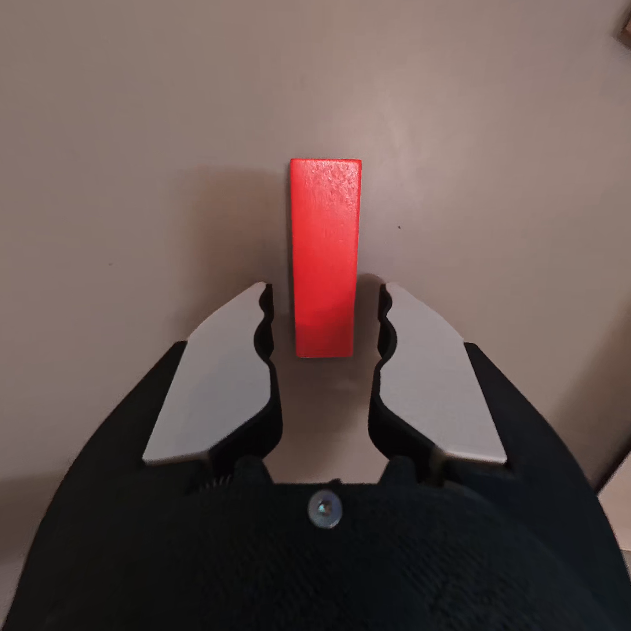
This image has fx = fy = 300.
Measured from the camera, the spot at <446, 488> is 0.062 metres away.
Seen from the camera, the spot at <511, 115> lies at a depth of 0.121 metres.
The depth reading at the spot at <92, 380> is 0.173 metres.
